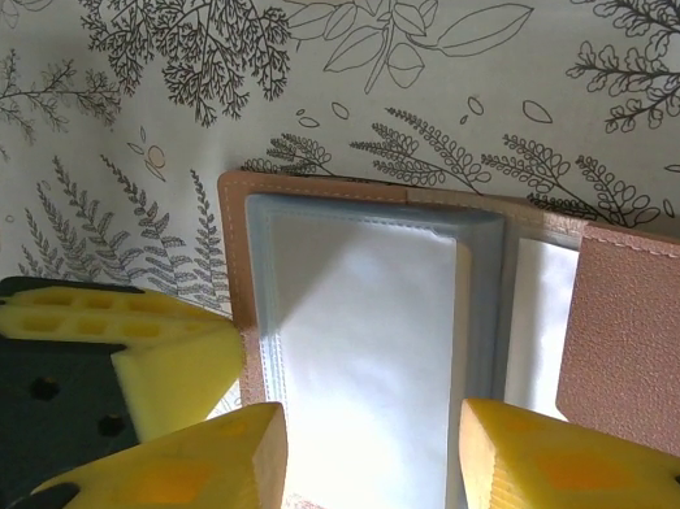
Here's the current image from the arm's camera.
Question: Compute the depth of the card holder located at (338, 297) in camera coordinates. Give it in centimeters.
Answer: Roughly 13.0 centimeters from the viewpoint.

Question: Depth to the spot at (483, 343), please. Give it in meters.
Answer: The depth is 0.116 meters.

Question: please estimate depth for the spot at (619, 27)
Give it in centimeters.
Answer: Close to 9.0 centimeters.

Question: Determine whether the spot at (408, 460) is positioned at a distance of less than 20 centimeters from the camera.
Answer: Yes

